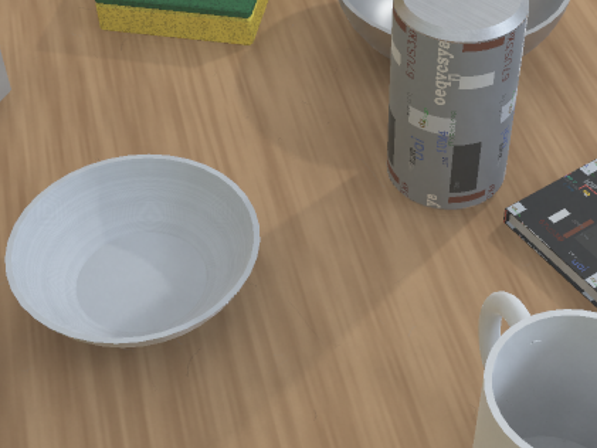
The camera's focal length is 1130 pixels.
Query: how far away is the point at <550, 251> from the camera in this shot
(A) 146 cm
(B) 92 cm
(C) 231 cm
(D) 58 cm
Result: (D) 58 cm
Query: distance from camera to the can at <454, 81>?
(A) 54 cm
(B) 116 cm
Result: (A) 54 cm
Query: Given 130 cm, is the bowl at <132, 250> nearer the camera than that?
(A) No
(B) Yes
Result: (B) Yes
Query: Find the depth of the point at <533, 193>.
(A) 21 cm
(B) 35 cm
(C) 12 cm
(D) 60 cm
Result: (D) 60 cm
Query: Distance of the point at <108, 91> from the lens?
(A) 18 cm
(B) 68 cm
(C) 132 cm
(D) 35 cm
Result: (B) 68 cm
